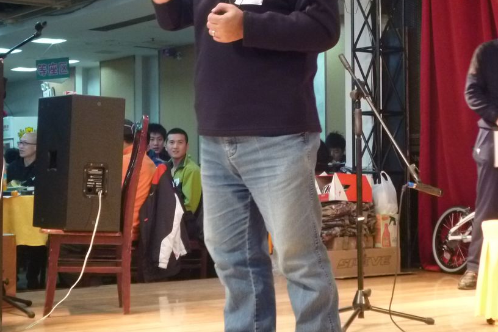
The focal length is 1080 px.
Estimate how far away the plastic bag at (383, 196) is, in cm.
788.0
